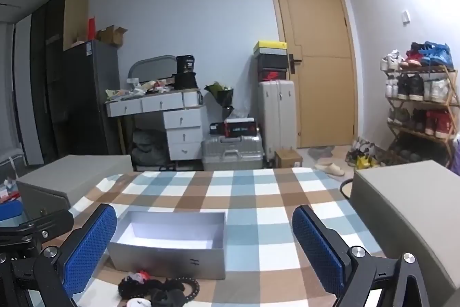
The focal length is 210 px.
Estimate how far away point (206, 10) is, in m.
1.965
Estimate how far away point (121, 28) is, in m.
2.063
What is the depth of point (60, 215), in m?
0.131
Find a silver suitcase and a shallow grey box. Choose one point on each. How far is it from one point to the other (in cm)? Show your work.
Silver suitcase: at (221, 152), depth ≈ 160.8 cm
Shallow grey box: at (174, 258), depth ≈ 26.0 cm
Difference across the image ≈ 18.7 cm
Depth difference = 160.8 − 26.0 = 134.8 cm
Straight-line distance = √(difference across the image² + depth difference²) = √(18.7² + 134.8²) = 136.1 cm
